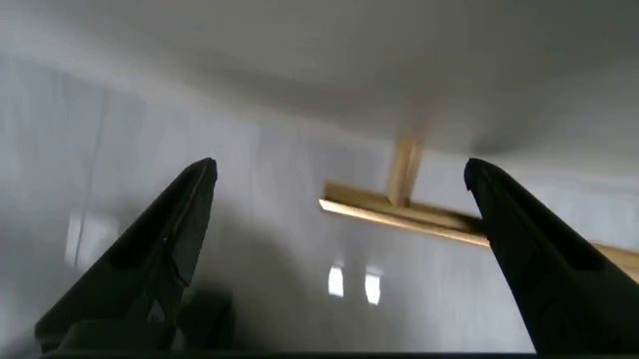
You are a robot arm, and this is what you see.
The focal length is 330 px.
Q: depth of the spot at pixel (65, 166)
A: 53.1 centimetres
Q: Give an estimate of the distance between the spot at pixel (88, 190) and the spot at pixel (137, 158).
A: 10.8 centimetres
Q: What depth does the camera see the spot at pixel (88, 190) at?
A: 53.2 centimetres
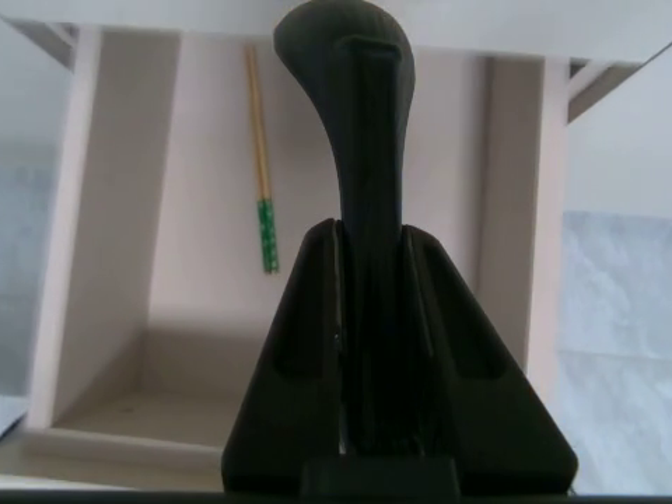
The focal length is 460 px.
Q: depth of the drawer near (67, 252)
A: 32.4 centimetres
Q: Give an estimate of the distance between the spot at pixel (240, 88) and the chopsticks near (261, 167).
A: 8.9 centimetres
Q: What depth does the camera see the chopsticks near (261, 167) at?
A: 47.5 centimetres
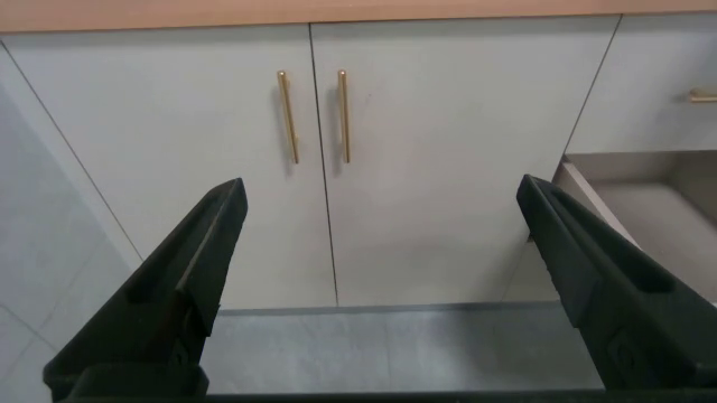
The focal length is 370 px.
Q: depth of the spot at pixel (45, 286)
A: 52.3 centimetres
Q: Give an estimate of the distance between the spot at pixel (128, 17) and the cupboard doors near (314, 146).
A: 28.2 centimetres
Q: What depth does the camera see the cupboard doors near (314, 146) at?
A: 57.1 centimetres
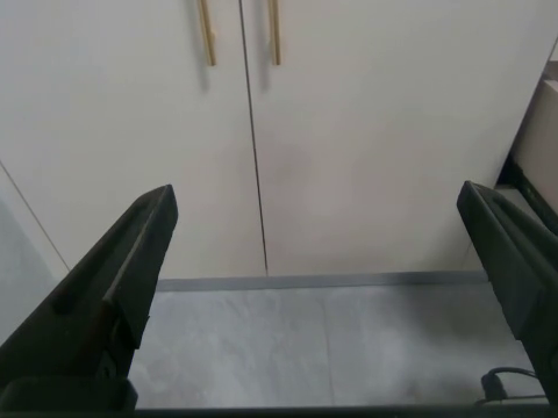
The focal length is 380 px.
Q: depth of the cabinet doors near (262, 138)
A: 56.3 centimetres
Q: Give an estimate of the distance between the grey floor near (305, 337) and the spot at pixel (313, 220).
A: 26.4 centimetres
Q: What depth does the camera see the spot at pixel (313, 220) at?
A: 67.4 centimetres
